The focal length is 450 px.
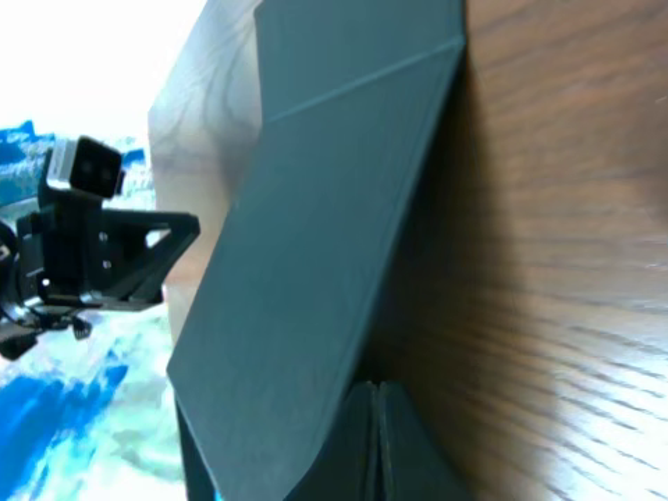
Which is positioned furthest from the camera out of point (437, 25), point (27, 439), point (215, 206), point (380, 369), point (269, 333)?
point (27, 439)

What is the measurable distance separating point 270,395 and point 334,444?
0.349 feet

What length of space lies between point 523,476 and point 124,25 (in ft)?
4.13

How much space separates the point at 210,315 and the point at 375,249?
0.523 ft

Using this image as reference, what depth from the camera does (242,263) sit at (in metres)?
0.26

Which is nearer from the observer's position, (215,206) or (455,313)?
(455,313)

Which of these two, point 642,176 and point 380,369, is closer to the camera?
point 642,176

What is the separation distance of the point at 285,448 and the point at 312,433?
1.5cm

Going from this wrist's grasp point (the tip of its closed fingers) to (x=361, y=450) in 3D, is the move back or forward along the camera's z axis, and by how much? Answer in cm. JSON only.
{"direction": "back", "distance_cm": 2.8}

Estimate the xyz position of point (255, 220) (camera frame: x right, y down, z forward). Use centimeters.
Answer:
(-4.4, -1.7, 26.4)

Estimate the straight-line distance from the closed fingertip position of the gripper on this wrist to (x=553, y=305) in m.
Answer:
0.07

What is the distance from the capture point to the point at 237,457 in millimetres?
176

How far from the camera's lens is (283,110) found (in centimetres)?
28.7

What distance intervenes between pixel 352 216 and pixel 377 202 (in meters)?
0.01

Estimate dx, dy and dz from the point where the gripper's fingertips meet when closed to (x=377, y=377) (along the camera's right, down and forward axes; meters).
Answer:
(0.014, 0.028, 0.126)

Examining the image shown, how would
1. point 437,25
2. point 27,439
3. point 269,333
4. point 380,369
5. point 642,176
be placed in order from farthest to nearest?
1. point 27,439
2. point 380,369
3. point 269,333
4. point 437,25
5. point 642,176

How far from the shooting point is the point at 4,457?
112.1cm

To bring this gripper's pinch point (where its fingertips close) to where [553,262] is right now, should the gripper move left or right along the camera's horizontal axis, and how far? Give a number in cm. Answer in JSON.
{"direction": "right", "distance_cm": 5.5}

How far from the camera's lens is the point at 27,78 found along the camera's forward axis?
105.5 centimetres

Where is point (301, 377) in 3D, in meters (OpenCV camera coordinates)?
(-0.011, 0.043, 0.156)

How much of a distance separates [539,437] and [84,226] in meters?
0.32

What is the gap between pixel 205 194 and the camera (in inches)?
20.36

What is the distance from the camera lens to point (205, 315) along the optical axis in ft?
0.93

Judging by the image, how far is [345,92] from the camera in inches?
8.41

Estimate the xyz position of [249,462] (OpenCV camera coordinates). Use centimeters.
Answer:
(-3.0, 7.7, 16.6)

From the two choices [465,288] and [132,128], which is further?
[132,128]

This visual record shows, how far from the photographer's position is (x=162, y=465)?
1.26 metres
